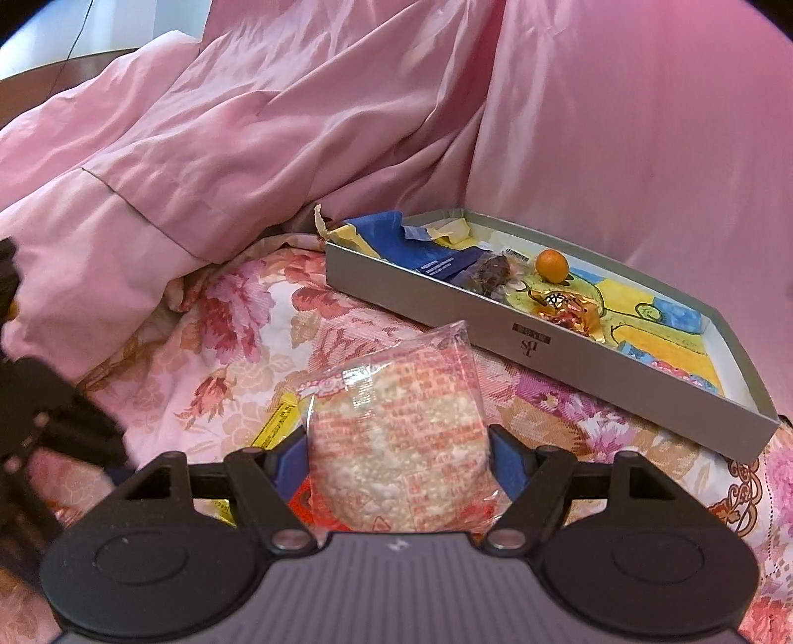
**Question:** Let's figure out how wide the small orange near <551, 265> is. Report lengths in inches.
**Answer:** 1.4 inches

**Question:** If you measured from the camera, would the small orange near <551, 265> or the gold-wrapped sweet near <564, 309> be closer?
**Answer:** the gold-wrapped sweet

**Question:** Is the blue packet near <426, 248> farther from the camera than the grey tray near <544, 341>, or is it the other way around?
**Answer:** the blue packet

